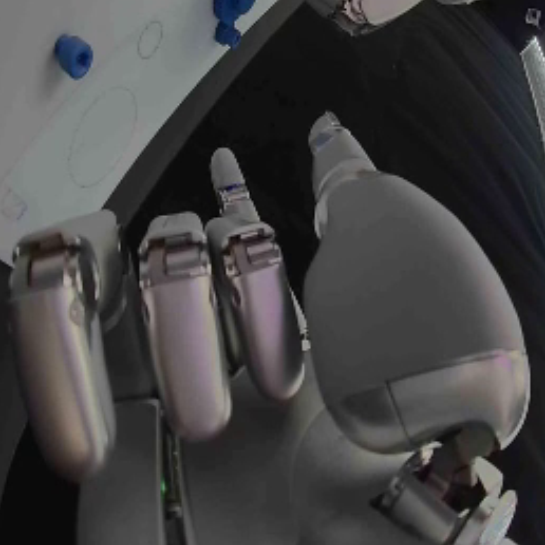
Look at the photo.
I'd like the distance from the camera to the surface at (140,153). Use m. approximately 0.233 meters
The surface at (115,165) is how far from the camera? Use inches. approximately 7.8 inches
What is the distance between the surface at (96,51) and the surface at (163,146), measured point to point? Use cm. approximately 17.0 centimeters
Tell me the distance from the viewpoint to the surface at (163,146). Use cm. approximately 27.8 centimeters
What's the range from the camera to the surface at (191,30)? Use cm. approximately 18.6 centimeters
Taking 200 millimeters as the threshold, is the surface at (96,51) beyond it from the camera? no
